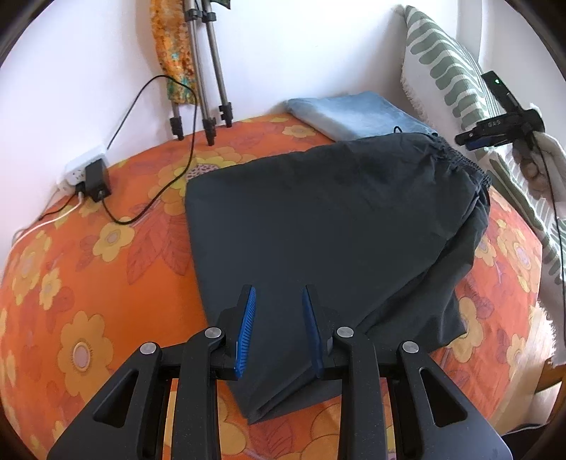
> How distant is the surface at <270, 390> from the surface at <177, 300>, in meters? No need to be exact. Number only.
0.11
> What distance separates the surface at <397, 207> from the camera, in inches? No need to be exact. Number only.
8
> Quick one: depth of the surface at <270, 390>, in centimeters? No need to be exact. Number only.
11
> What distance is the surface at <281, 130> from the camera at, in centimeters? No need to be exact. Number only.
39
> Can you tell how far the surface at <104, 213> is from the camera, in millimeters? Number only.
249
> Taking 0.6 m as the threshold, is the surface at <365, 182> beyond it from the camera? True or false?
false
